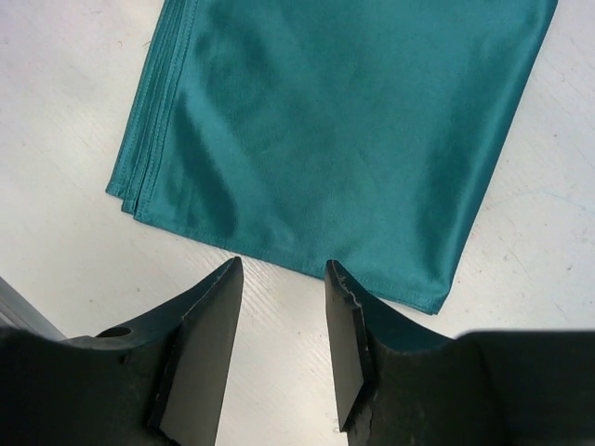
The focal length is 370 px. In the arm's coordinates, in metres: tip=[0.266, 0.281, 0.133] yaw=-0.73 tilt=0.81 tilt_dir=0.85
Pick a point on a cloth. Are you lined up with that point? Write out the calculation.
Cloth: pixel (304, 134)
Spot straight below the gripper: (291, 239)
Gap right in the image ≈ 0.008 m
Gap up in the image ≈ 0.075 m
Image right, in the arm's axes = (cos(yaw), sin(yaw)) = (cos(-0.73), sin(-0.73)) = (0.745, -0.667)
Image up, in the arm's axes = (-sin(yaw), cos(yaw)) = (0.667, 0.745)
Move = gap right * image right + gap up * image up = 0.008 * (0.745, -0.667) + 0.075 * (0.667, 0.745) = (0.056, 0.051) m
New position = tip + move = (0.266, 0.281) + (0.056, 0.051) = (0.322, 0.332) m
Length of the move = sqrt(0.056^2 + 0.051^2) = 0.076 m
Lined up (within 0.02 m)? 0.076 >= 0.02, so no
